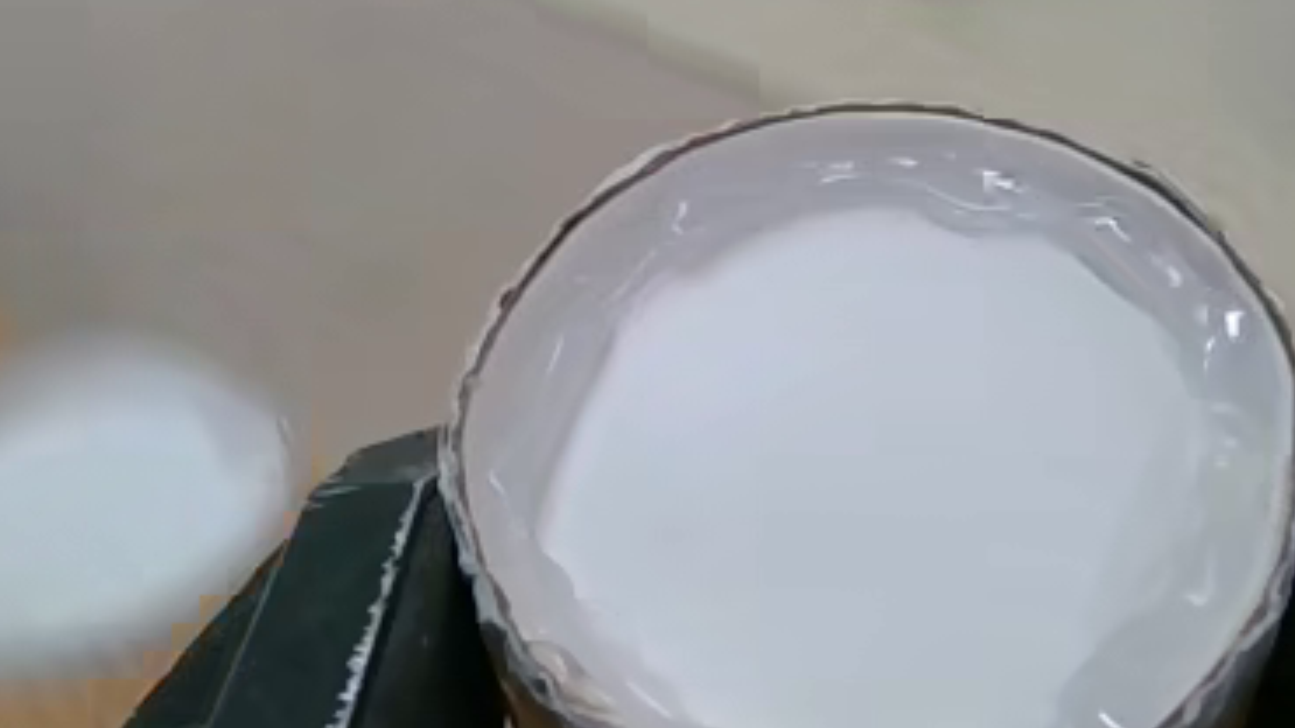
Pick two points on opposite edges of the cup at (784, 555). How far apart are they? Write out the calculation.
Actual span ~ 4.8 cm
Opposite edges: (445, 434), (1236, 717)
Span in the image = sqrt((1236 - 445)**2 + (717 - 434)**2) = 840 px
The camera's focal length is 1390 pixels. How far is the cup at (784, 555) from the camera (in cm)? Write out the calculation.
Distance from the camera = focal length * actual span / span in the image = 1390 * 4.8 / 840 = 7.9 cm
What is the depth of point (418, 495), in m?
0.085
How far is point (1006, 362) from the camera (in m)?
0.087
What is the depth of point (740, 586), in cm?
8.0
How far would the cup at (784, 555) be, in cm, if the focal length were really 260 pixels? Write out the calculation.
Distance from the camera = focal length * actual span / span in the image = 260 * 4.8 / 840 = 1.5 cm
